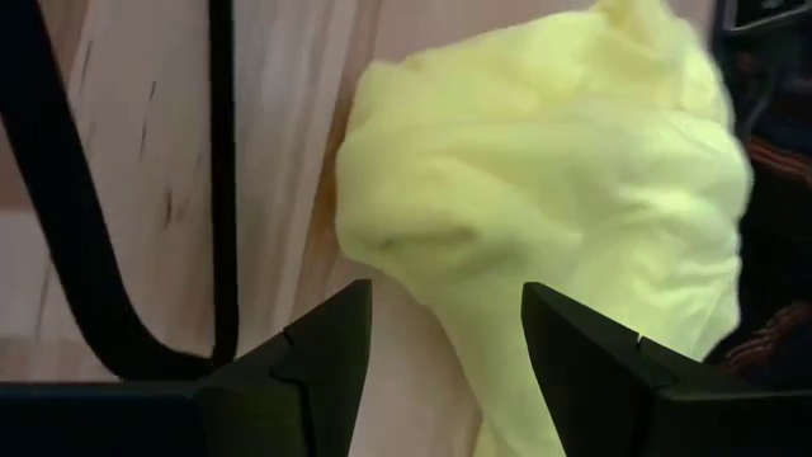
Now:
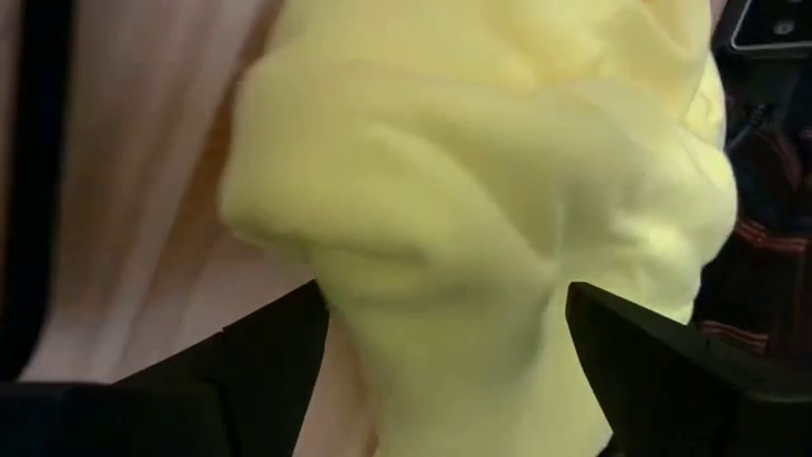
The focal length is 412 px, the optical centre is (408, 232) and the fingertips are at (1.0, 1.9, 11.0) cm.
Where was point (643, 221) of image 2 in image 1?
[649, 189]
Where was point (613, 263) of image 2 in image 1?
[631, 226]
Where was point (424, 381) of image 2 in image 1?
[494, 340]
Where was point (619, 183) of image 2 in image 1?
[609, 166]
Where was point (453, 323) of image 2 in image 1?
[503, 290]
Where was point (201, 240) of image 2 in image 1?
[322, 269]
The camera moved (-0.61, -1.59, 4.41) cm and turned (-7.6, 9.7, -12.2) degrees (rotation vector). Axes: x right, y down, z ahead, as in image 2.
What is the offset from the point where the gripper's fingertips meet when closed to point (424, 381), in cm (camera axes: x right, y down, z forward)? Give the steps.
Match in image 1: (494, 340)
Lens distortion: small
With the camera's turn undone = (494, 340) rotated by (7.6, -9.7, 12.2) degrees = (404, 290)
Shift in y = 290 - 381 = -91 px
Pixels from centre = 290 - 232 = 58 px
Depth = (focal length · move down - pixels from centre · move ahead) / shift = (412 · (-1.59) - 58 · 4.41) / (-91) = (-655.08 - 255.78) / (-91) = -910.86 / (-91) = 10.0 cm
Right of the camera = (x - centre x) · depth / focal length = (424 - 408) · 10.0 / 412 = 0.4 cm
Down from the camera = (y - centre y) · depth / focal length = (381 - 232) · 10.0 / 412 = 3.6 cm
From the fingertips = (right, down, depth) - fingertips = (0.4, 3.6, 10.0) - (1.0, 1.9, 11.0) = (-0.6, 1.7, -1.0) cm
Between the fingers? maybe
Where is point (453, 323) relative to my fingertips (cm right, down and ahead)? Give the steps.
Match in image 1: (503, 290)
Lens distortion: small
With the camera's turn undone = (503, 290) rotated by (7.6, -9.7, 12.2) degrees = (423, 245)
Shift in y = 245 - 323 = -78 px
Pixels from centre = 245 - 232 = 13 px
Depth = (focal length · move down - pixels from centre · move ahead) / shift = (412 · (-1.59) - 13 · 4.41) / (-78) = (-655.08 - 57.33) / (-78) = -712.41 / (-78) = 9.1 cm
Right of the camera = (x - centre x) · depth / focal length = (453 - 408) · 9.1 / 412 = 1.0 cm
Down from the camera = (y - centre y) · depth / focal length = (323 - 232) · 9.1 / 412 = 2.0 cm
From the fingertips = (right, down, depth) - fingertips = (1.0, 2.0, 9.1) - (1.0, 1.9, 11.0) = (0.0, 0.1, -1.9) cm
Between the fingers? yes
